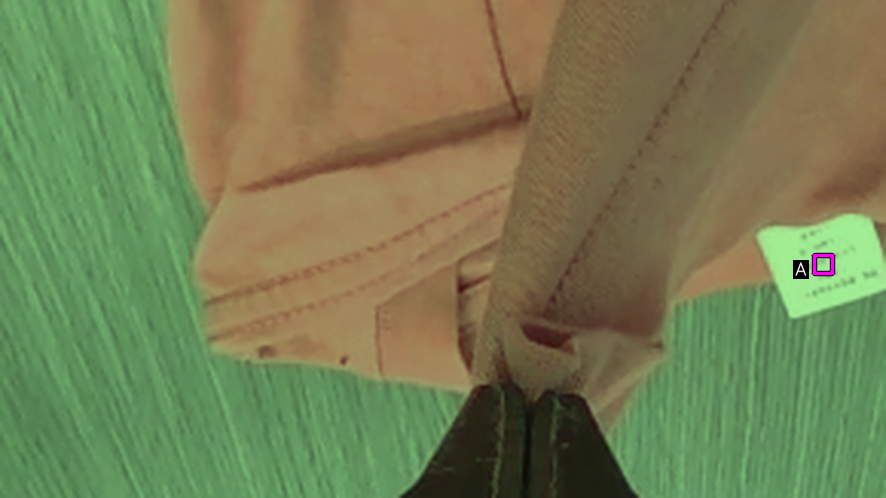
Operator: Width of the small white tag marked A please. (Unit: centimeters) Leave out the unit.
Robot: 2.5
